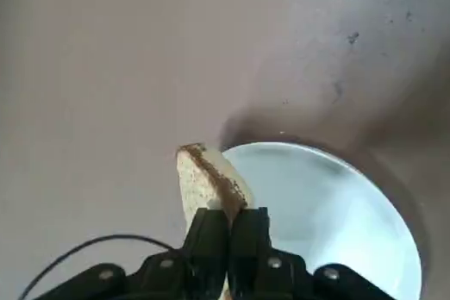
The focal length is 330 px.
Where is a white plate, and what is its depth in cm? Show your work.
Location: (330, 215)
Edges: (232, 148), (421, 283)
Span in the image = sqrt((421 - 232)**2 + (283 - 148)**2) = 232 px
Actual span ~ 15.7 cm
Distance = focal length * actual span / span in the image = 330 * 15.7 / 232 = 22.3 cm
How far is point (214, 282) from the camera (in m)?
0.111
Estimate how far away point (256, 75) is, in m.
0.238
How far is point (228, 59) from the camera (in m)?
0.243
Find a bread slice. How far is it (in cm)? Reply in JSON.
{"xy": [211, 184], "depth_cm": 15.3}
